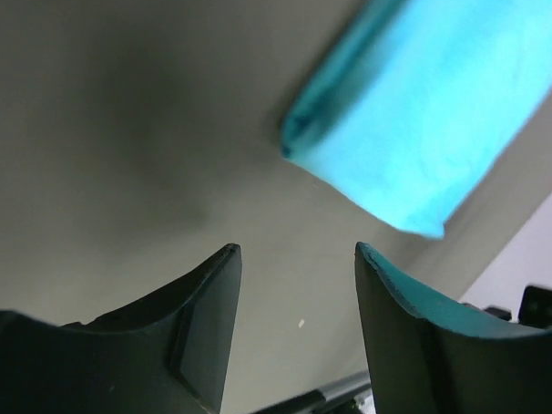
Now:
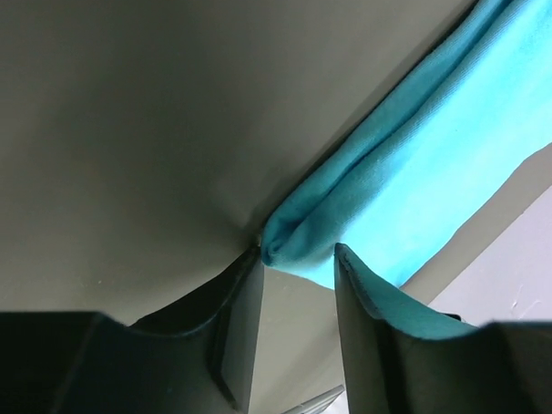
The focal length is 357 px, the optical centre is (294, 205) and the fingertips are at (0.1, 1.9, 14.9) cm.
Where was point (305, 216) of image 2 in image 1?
[316, 110]
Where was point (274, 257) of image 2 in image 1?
[292, 148]
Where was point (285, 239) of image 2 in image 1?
[299, 134]
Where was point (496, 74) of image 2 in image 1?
out of view
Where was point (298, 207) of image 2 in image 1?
[309, 102]
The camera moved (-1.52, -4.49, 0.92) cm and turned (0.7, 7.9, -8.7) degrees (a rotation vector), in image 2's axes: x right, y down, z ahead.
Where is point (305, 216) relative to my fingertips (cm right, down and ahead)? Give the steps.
In image 1: (316, 110)
Lens distortion: small
Corrected for the turn = (316, 110) rotated by (-0.7, -7.9, 8.7) degrees = (281, 115)
Parallax in y = 115 − 216 = -101 px
Pixels from centre = 115 − 205 = -90 px
Depth = (focal length × move down − pixels from centre × move ahead) / parallax = (357 × (-4.49) − (-90) × 0.92) / (-101) = (-1602.93 − (-82.8)) / (-101) = -1520.13 / (-101) = 15.1 cm
Right of the camera = (x − centre x) × depth / focal length = (305 − 294) × 15.1 / 357 = 0.5 cm
Down from the camera = (y − centre y) × depth / focal length = (216 − 205) × 15.1 / 357 = 0.5 cm
Offset = (right, down, depth) − fingertips = (0.5, 0.5, 15.1) − (0.1, 1.9, 14.9) = (0.4, -1.4, 0.2) cm
Would closing now pinch that exact spot? maybe
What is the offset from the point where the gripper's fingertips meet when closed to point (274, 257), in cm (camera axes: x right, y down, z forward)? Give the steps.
In image 1: (292, 148)
Lens distortion: small
Corrected for the turn = (292, 148) rotated by (-0.7, -7.9, 8.7) degrees = (251, 149)
Parallax in y = 149 − 257 = -108 px
Pixels from centre = 149 − 205 = -56 px
Depth = (focal length × move down − pixels from centre × move ahead) / parallax = (357 × (-4.49) − (-56) × 0.92) / (-108) = (-1602.93 − (-51.52)) / (-108) = -1551.41 / (-108) = 14.4 cm
Right of the camera = (x − centre x) × depth / focal length = (274 − 294) × 14.4 / 357 = -0.8 cm
Down from the camera = (y − centre y) × depth / focal length = (257 − 205) × 14.4 / 357 = 2.1 cm
Offset = (right, down, depth) − fingertips = (-0.8, 2.1, 14.4) − (0.1, 1.9, 14.9) = (-0.9, 0.2, -0.5) cm
Would closing now pinch that exact spot? yes
